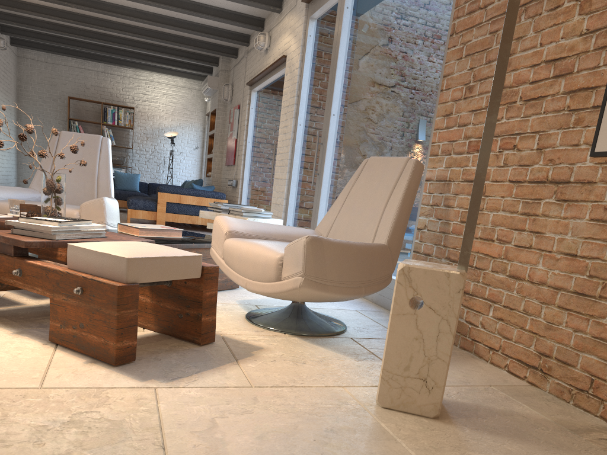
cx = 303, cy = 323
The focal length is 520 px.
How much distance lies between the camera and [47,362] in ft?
6.17

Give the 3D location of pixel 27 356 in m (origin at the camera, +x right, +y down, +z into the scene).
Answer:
(-1.02, 0.12, 1.91)

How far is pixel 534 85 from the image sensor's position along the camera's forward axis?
2.38 m

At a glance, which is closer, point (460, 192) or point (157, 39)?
point (460, 192)

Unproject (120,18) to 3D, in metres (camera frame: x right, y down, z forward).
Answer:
(-2.82, -4.70, 7.96)

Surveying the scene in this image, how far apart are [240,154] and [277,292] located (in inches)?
255

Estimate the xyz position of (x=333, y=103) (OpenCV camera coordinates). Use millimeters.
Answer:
(278, -2050, 4804)

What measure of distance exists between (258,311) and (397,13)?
8.42 feet

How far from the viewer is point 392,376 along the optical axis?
5.93 ft

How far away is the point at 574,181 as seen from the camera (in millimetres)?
2146

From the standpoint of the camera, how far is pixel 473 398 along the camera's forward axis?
6.76ft

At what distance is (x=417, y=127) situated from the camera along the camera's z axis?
11.5ft

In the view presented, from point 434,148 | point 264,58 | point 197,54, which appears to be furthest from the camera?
point 197,54

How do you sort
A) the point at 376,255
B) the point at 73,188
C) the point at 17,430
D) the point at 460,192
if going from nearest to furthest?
the point at 17,430 < the point at 376,255 < the point at 460,192 < the point at 73,188

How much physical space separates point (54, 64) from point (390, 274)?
1118 centimetres

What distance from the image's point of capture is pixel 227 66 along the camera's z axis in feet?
30.8

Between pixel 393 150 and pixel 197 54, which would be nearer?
pixel 393 150

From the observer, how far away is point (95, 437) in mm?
1385

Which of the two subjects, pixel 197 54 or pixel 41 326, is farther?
pixel 197 54

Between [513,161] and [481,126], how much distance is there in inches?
14.2

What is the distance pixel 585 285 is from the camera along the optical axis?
2076 millimetres

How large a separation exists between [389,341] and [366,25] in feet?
11.8

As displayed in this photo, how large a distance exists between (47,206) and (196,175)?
10.1 meters
